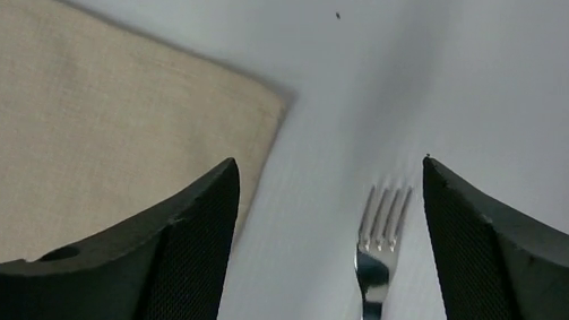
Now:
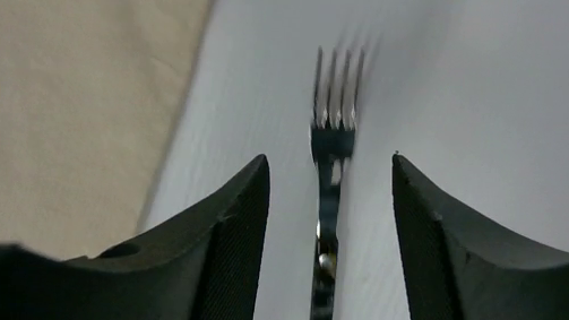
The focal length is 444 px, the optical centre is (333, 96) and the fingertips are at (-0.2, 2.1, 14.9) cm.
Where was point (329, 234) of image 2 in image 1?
out of view
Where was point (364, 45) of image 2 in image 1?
[409, 182]
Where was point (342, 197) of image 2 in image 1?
[383, 316]
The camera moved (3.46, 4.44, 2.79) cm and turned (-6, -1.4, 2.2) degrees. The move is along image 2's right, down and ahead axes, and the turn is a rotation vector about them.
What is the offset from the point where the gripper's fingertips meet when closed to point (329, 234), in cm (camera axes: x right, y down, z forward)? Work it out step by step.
In image 1: out of view, so can't triangulate
Depth ~ 24.0 cm
Right of the camera = (x - centre x) * depth / focal length = (329 - 333) * 24.0 / 444 = -0.2 cm
Down from the camera = (y - centre y) * depth / focal length = (234 - 96) * 24.0 / 444 = 7.5 cm
Offset = (right, down, depth) - fingertips = (-0.2, 7.5, 24.0) - (-0.2, 2.1, 14.9) = (0.0, 5.4, 9.1) cm
Between the fingers? no
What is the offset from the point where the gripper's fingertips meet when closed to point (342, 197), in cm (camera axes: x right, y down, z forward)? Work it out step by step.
In image 1: (383, 316)
Lens distortion: small
Corrected for the turn = (383, 316) rotated by (6, 1.4, -2.2) degrees = (399, 259)
Parallax in y = 259 - 197 = 62 px
Pixels from centre = 259 - 96 = 163 px
Depth = (focal length * move down - pixels from centre * move ahead) / parallax = (444 * 4.44 - 163 * 2.79) / 62 = (1971.36 - 454.77) / 62 = 1516.59 / 62 = 24.5 cm
Right of the camera = (x - centre x) * depth / focal length = (342 - 333) * 24.5 / 444 = 0.5 cm
Down from the camera = (y - centre y) * depth / focal length = (197 - 96) * 24.5 / 444 = 5.6 cm
Offset = (right, down, depth) - fingertips = (0.5, 5.6, 24.5) - (-0.2, 2.1, 14.9) = (0.7, 3.5, 9.6) cm
Between the fingers? no
